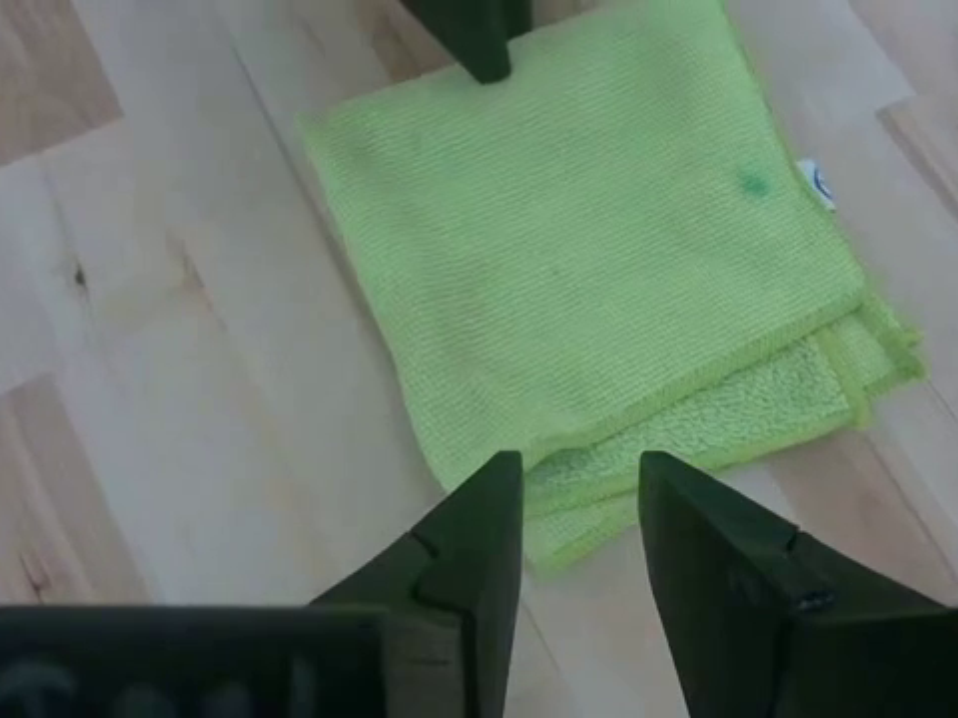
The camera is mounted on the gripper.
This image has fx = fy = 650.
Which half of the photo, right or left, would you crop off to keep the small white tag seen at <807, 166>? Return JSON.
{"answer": "left"}
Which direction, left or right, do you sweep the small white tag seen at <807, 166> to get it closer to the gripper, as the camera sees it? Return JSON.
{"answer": "left"}
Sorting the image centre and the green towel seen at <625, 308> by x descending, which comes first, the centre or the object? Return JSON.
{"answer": "the object"}
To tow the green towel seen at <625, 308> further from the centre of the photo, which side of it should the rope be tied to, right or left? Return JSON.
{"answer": "right"}
